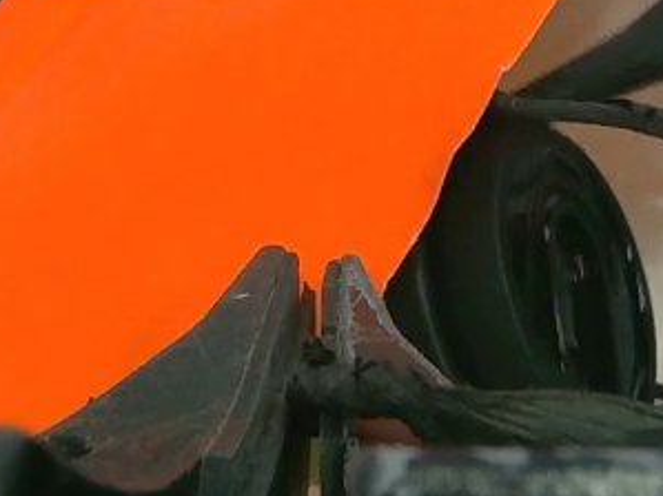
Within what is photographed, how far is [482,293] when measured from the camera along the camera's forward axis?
0.18 m

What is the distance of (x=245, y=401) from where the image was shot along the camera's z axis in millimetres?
88

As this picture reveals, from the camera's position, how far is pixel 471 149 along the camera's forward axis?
0.18 meters

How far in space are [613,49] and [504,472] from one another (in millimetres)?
164

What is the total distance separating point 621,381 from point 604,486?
0.18m

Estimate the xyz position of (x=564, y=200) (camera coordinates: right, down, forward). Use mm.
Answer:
(49, -10, 200)

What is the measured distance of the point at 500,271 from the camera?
17.8cm

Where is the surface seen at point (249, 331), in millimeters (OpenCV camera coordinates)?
(-9, 9, 107)

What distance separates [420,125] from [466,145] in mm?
13

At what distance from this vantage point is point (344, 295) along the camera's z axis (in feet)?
0.40

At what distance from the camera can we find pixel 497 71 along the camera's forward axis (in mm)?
179

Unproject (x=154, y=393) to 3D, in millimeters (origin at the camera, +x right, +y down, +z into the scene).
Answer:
(-16, 13, 91)

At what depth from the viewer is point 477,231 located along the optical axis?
0.18 meters

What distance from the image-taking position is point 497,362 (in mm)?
177

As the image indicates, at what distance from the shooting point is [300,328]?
4.86 inches
